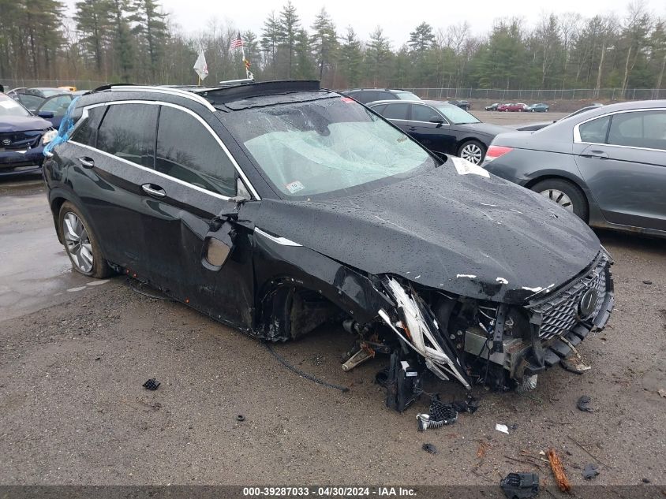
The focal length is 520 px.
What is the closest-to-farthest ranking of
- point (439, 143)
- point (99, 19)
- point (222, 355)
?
1. point (222, 355)
2. point (439, 143)
3. point (99, 19)

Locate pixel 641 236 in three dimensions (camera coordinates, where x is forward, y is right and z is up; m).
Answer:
(6.41, 3.78, 0.15)

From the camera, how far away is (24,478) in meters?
2.59

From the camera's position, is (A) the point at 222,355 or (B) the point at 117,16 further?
(B) the point at 117,16

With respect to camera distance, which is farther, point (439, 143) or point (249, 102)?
point (439, 143)

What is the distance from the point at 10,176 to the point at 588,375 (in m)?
12.3

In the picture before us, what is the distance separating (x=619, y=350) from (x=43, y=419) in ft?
12.4

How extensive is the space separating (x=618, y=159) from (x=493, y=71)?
2953 inches

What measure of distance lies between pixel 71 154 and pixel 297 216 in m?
2.76

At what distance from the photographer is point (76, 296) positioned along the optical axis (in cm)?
482

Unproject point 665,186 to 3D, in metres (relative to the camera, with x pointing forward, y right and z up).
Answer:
(5.33, 3.38, 0.64)

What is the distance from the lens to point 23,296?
4854 millimetres

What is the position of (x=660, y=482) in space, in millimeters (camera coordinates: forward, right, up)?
(2485, 1554, -1103)

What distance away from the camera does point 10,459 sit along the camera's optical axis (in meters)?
2.73

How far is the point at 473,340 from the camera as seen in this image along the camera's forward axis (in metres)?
2.78

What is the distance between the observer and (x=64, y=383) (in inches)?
135

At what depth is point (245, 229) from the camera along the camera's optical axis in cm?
329

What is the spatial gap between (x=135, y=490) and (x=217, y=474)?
0.38 metres

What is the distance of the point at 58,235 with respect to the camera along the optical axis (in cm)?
533

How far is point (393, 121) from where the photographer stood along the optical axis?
12.3m

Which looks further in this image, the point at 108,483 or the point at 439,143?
the point at 439,143

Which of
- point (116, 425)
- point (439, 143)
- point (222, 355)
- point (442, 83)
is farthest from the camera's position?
point (442, 83)

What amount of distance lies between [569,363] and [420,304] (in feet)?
4.70
